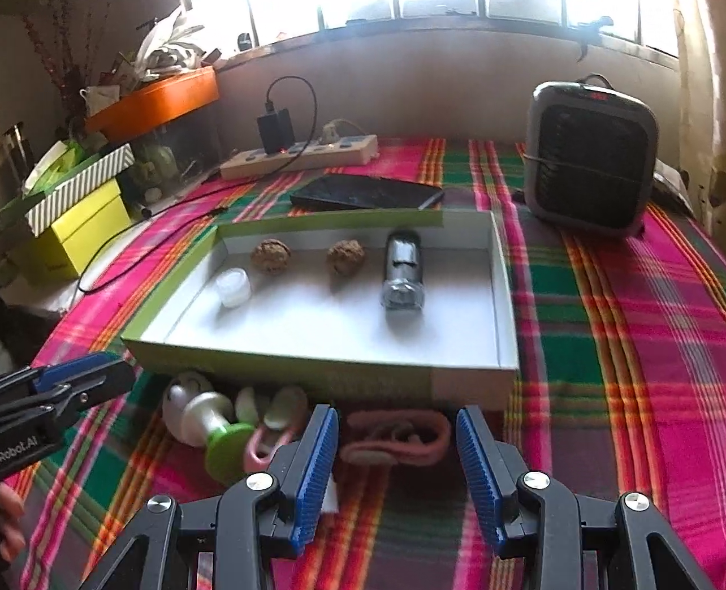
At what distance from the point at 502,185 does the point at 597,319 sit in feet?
0.73

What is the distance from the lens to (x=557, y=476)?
0.12 metres

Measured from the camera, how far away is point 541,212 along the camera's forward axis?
0.28 m

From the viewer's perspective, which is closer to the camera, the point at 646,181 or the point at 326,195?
the point at 646,181

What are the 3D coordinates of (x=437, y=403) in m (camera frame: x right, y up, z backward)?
(0.035, -0.051, -0.157)

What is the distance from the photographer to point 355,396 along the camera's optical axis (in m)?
0.17

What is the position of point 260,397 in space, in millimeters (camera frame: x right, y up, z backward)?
(-52, -50, -164)

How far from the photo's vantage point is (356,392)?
163mm

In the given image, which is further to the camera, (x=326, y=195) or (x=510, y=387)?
(x=326, y=195)

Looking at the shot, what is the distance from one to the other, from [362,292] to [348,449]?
0.401ft

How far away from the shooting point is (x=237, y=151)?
26.08 inches

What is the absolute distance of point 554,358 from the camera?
6.92 inches

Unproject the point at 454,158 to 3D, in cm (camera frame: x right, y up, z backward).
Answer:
(12.4, 19.3, -44.8)

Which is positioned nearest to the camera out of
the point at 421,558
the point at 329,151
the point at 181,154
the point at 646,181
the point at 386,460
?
the point at 421,558

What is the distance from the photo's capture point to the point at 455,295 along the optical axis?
225mm

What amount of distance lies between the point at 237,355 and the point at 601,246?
0.29m

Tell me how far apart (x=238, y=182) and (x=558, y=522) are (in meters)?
0.56

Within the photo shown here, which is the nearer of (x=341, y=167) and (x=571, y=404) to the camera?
(x=571, y=404)

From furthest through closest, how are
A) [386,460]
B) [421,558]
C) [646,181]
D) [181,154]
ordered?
[181,154] → [646,181] → [386,460] → [421,558]

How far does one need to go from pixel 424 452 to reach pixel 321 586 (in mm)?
76

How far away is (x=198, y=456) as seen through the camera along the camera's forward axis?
0.537 ft

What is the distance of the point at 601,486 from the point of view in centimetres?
11.4

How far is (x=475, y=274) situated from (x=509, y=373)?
0.380ft
